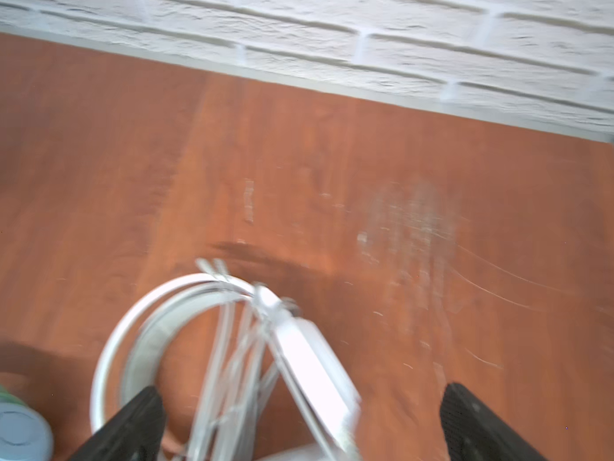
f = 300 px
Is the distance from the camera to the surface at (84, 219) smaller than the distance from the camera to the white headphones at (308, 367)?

No.

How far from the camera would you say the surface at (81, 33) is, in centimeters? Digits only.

46.4

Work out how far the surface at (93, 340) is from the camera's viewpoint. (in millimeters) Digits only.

304

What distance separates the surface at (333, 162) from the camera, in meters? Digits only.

0.396

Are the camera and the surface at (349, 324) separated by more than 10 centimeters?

Yes.

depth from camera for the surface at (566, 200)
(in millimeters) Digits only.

392

